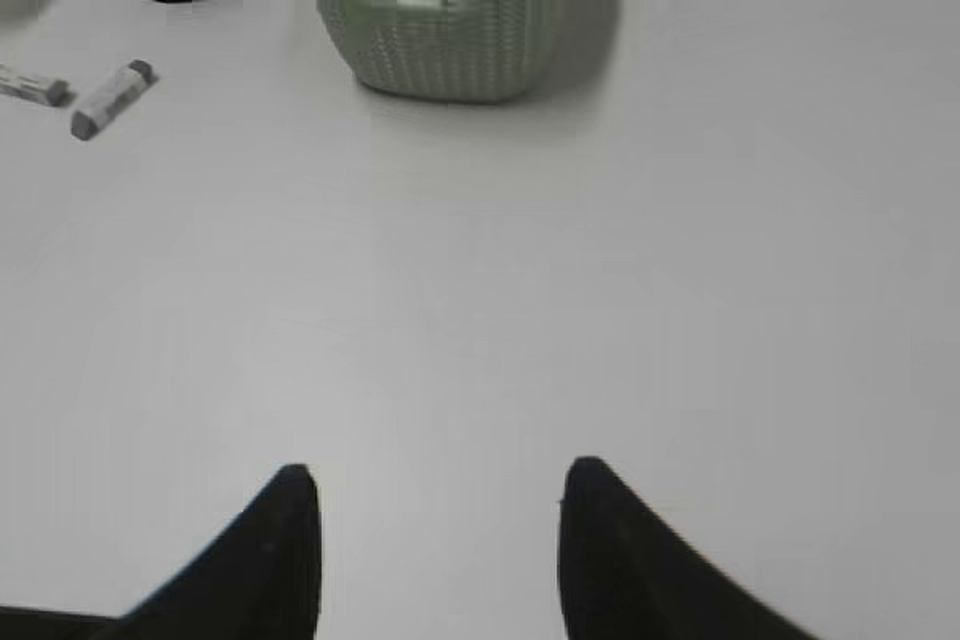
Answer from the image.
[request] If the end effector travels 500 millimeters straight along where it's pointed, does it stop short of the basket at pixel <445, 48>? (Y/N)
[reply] N
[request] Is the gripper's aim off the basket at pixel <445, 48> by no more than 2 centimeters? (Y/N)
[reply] N
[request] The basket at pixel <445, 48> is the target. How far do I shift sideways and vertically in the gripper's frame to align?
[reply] right: 8 millimeters, then up: 47 millimeters
